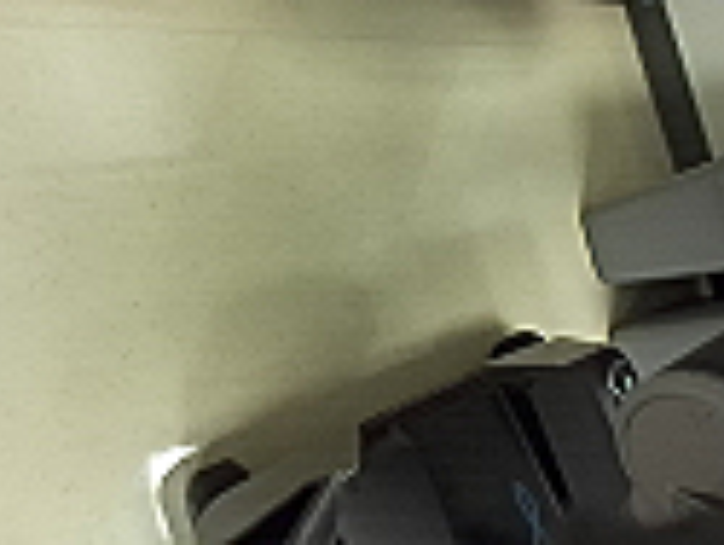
Prompt: 100 inches: is the spot at pixel column 668, row 124 farther than that from the camera?
Response: Nope.

Prompt: For this image, determine the depth of the spot at pixel column 668, row 420. Measure in inches.
Response: 12.5

Prompt: Next, the distance between the spot at pixel column 553, row 501 and the spot at pixel column 472, row 118. Measure in inches.
Response: 30.9

Prompt: What depth does the camera see the spot at pixel column 553, row 501 at, in inches?
Response: 25.1

Prompt: From this vantage point, how far off is the spot at pixel column 454, row 269, in inches?
Response: 40.7

Prompt: distance the spot at pixel column 338, row 136 and the spot at pixel column 454, row 269
Measure in inches.
Response: 13.3

